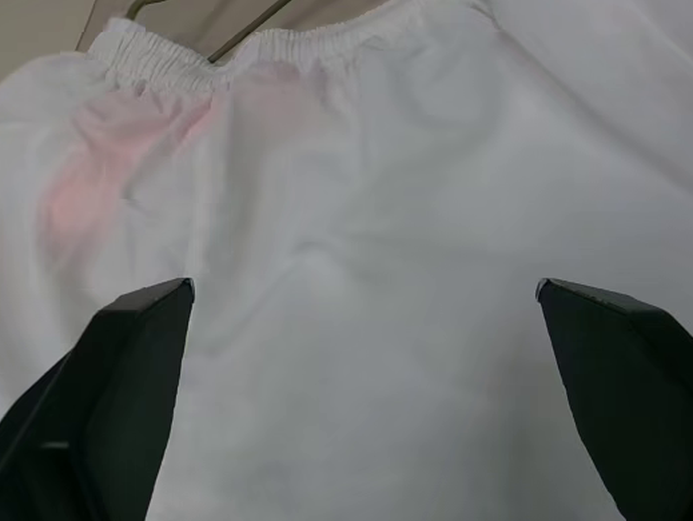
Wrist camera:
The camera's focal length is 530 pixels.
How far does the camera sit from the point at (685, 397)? 67 millimetres
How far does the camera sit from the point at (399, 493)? 148 millimetres
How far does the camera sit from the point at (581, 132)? 187 millimetres
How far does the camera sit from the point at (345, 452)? 157 millimetres
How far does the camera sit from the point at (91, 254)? 217 millimetres
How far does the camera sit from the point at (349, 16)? 265 millimetres
